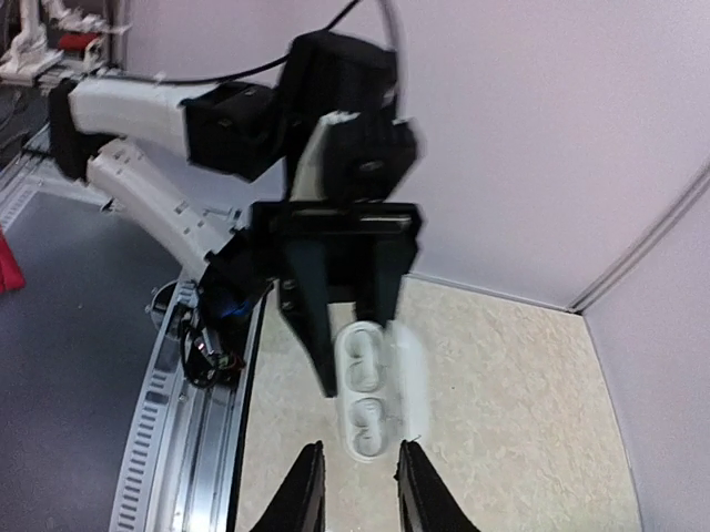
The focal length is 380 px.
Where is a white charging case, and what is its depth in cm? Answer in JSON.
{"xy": [381, 365], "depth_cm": 16.1}
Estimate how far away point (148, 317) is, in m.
0.46
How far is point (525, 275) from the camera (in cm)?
75.2
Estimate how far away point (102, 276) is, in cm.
46.4
